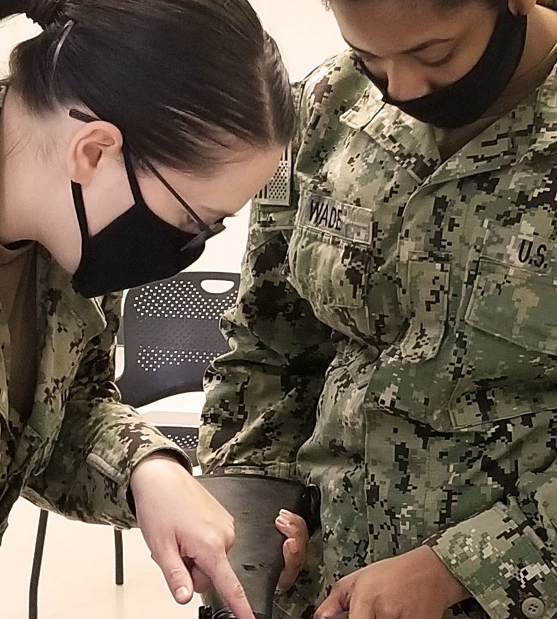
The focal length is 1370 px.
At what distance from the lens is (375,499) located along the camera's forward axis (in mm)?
1510

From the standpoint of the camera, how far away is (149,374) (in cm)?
398

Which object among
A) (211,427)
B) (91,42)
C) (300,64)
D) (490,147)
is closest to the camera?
(91,42)

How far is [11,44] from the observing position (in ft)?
3.98

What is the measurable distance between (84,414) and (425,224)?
1.35ft

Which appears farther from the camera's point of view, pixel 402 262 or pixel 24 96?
pixel 402 262

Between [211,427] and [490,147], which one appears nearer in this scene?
[490,147]

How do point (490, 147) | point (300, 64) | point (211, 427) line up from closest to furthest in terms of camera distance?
point (490, 147)
point (211, 427)
point (300, 64)

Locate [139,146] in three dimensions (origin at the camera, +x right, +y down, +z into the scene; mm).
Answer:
(-112, -132, 1120)

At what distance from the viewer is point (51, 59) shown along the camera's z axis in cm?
114

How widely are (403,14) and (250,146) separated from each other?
268 millimetres

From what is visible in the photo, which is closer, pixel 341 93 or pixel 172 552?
pixel 172 552

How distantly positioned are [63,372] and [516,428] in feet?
1.59

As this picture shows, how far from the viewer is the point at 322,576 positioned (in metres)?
1.60

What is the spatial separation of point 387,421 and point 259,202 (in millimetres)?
317

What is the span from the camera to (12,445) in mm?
1237

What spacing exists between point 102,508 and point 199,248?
308 millimetres

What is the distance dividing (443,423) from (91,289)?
43 cm

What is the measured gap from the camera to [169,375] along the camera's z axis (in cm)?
397

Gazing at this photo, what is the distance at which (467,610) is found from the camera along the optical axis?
148cm

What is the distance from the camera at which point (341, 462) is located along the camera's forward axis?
1.58 meters

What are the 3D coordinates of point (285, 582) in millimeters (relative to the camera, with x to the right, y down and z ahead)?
(8, 300, 1493)

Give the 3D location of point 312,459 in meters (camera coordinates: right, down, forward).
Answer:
(0.04, 0.18, 1.62)
